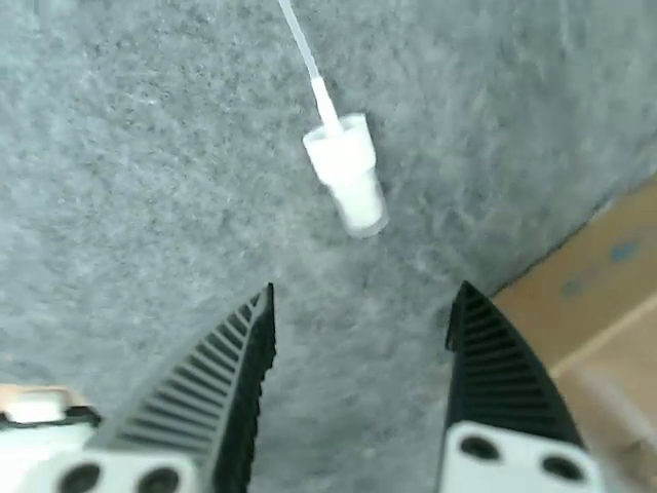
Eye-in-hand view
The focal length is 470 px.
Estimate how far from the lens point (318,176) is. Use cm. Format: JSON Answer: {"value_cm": 16.7}
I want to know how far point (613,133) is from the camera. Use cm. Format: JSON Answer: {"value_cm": 16.0}
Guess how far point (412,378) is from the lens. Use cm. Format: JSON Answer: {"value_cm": 21.2}
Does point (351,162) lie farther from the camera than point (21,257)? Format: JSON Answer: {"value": false}
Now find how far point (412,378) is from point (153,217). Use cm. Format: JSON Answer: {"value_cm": 13.2}
